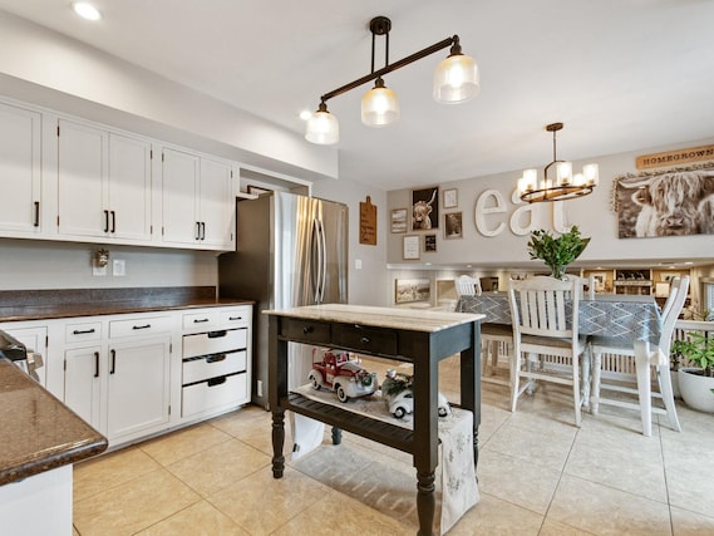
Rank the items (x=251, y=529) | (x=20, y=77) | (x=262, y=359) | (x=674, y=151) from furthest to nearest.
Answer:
1. (x=674, y=151)
2. (x=262, y=359)
3. (x=20, y=77)
4. (x=251, y=529)

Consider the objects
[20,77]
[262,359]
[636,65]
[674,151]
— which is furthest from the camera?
[674,151]

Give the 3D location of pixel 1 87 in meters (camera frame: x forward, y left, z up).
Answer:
(1.92, 1.88, 0.96)

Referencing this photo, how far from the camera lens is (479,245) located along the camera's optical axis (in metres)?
4.58

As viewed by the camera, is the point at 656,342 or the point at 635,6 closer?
the point at 635,6

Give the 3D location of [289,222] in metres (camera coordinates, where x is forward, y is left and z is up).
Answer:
(2.96, 0.56, 0.37)

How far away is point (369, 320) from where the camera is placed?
62.7 inches

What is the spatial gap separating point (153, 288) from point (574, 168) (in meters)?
4.40

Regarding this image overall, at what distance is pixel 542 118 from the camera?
9.68 feet

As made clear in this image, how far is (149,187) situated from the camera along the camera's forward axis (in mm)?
2587

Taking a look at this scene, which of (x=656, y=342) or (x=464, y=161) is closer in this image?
(x=656, y=342)

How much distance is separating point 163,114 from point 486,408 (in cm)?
317

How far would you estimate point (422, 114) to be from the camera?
9.59 feet

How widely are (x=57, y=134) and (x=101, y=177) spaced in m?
0.31

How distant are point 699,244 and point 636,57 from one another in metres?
2.23

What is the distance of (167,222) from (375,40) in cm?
190

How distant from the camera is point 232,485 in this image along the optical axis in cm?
187

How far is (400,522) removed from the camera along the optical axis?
158 cm

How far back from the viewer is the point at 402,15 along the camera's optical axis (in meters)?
1.82

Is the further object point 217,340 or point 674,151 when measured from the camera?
point 674,151

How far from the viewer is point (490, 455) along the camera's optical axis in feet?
7.06

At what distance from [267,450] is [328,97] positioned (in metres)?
2.10

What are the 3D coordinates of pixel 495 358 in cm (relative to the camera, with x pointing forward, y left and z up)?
(366, -142, -93)
